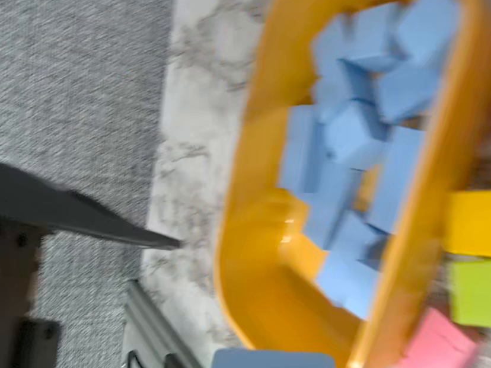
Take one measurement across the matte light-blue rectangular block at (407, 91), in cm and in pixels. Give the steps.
Physical size ≈ 2.9 cm
Edge pixels: (396, 67), (418, 113)
Size in the image = √((418 - 396)² + (113 - 67)²) = 51 px
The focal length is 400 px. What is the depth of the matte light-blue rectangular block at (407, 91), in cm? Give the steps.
Distance = focal length · physical size / size in the image = 400 · 2.9 / 51 = 22.7 cm
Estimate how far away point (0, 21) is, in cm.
56.5
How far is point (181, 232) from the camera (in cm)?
55.9
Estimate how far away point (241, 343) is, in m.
0.421
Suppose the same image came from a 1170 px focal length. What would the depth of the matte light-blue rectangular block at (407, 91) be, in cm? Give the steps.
Distance = focal length · physical size / size in the image = 1170 · 2.9 / 51 = 66.5 cm
